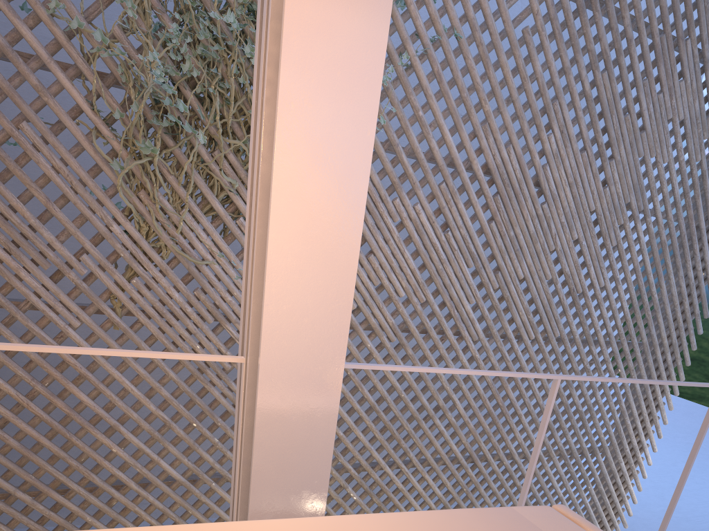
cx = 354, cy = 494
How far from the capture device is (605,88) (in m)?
2.82

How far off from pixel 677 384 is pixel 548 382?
2.22 metres

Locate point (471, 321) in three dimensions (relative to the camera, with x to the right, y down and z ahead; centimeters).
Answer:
(63, -93, 304)

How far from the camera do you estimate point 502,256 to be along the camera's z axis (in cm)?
296

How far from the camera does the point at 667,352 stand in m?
3.94

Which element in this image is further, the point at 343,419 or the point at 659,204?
the point at 659,204

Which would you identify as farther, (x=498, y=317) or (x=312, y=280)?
(x=498, y=317)

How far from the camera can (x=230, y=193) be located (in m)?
2.23

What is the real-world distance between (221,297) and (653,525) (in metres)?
4.68

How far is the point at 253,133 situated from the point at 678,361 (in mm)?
4012

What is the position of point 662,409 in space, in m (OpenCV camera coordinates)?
(2.27, -0.62, 4.20)

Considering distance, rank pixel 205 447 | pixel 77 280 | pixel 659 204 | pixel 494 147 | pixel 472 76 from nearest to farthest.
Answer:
pixel 77 280
pixel 472 76
pixel 494 147
pixel 659 204
pixel 205 447

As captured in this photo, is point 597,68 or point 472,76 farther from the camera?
point 597,68

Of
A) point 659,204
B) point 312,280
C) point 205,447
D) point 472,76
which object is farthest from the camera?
point 205,447

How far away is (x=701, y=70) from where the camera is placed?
3.12 metres

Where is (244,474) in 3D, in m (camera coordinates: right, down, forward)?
(-0.21, -0.04, 1.09)

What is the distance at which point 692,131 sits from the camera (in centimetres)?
320

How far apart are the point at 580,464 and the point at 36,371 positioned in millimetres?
3621

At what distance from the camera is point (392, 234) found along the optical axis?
8.59ft

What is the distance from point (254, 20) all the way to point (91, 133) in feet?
2.29

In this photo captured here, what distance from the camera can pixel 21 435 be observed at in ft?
7.53

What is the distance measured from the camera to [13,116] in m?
2.94

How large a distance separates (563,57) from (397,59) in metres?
0.91
